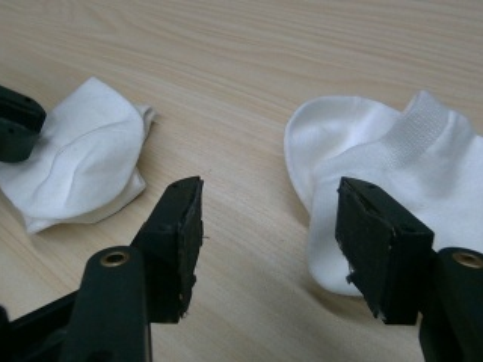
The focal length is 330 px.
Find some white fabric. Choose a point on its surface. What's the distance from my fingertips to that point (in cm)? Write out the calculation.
Where the fingertips would meet: at (266, 199), depth: about 11.2 cm
White fabric: at (77, 180), depth: about 15.8 cm
Forward = object depth - fingertip depth = 15.8 - 11.2 = 4.6 cm
Right of the fingertips: about -8.8 cm
Down from the fingertips: about -0.7 cm
Distance = sqrt(forward^2 + right^2 + down^2) = sqrt(4.6^2 + (-8.8)^2 + (-0.7)^2) = 10.0 cm
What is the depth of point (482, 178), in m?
0.137
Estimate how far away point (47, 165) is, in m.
0.181
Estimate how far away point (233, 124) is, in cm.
19.3
